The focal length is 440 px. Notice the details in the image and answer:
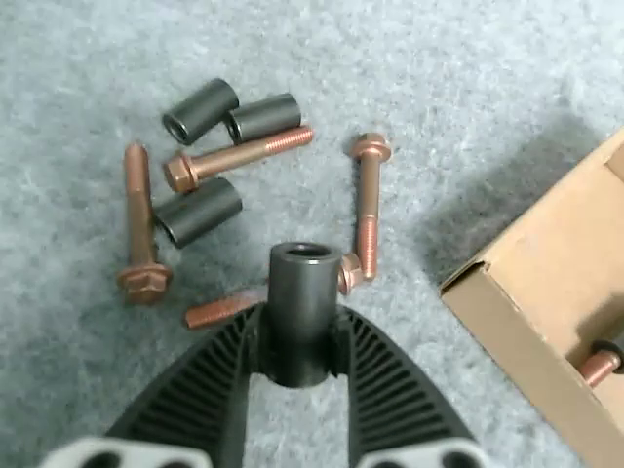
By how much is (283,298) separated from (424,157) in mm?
148

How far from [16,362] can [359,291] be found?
13.0 centimetres

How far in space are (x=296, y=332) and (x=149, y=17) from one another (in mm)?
207

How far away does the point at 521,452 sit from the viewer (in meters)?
0.175

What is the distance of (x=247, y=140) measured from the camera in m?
0.206

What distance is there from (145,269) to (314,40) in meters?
0.167

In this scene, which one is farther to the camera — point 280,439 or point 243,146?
point 243,146

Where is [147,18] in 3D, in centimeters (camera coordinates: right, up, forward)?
(-9.5, 11.6, 23.7)

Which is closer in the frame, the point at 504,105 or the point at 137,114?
the point at 137,114

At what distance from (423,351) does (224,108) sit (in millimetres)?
142

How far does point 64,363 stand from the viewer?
156 millimetres

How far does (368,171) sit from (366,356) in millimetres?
123

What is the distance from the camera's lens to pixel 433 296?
0.198m

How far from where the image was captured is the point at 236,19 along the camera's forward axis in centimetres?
25.1

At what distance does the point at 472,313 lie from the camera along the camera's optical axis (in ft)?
0.605

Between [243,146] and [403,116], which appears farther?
[403,116]

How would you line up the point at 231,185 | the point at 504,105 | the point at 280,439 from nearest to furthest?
the point at 280,439
the point at 231,185
the point at 504,105

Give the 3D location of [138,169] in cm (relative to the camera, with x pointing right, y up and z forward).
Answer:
(-7.9, 2.8, 18.9)

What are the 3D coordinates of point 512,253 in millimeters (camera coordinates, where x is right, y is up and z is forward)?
(92, -9, 216)

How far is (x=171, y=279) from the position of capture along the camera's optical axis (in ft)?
0.575

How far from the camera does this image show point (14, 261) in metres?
0.167

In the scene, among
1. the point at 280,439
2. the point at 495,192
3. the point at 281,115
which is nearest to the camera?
the point at 280,439

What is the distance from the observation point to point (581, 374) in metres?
0.165
